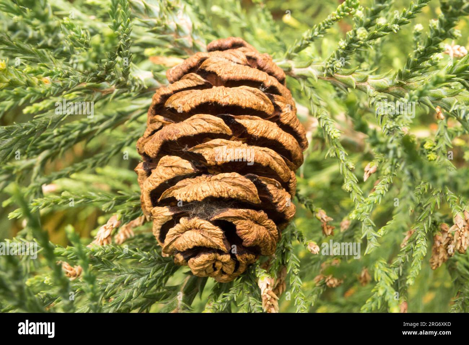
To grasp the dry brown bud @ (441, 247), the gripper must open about 5 millimeters.
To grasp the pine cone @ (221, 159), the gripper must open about 36 millimeters.
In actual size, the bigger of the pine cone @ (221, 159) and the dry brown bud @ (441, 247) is the pine cone.
